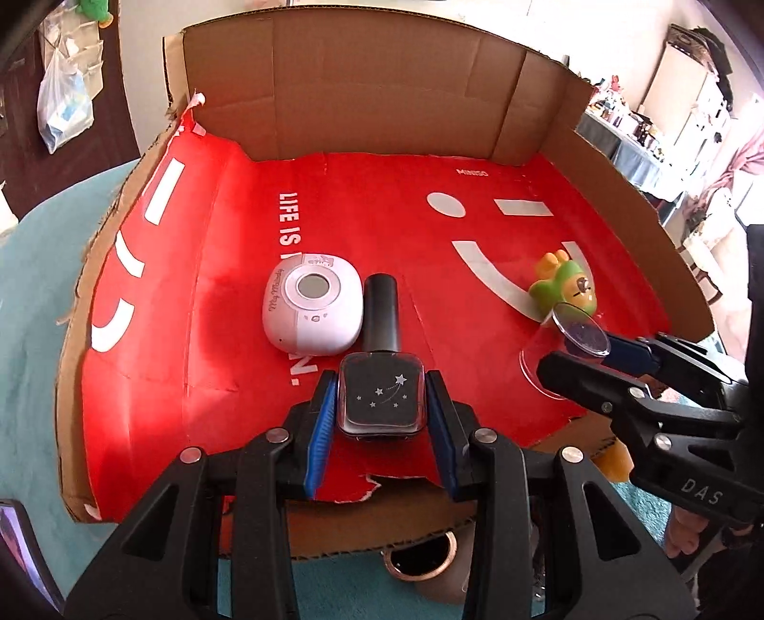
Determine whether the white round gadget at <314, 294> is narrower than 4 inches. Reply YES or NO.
YES
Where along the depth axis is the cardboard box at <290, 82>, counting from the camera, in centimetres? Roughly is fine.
17 centimetres
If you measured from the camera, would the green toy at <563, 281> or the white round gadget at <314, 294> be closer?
the white round gadget
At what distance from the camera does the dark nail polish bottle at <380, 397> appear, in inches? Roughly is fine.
4 inches
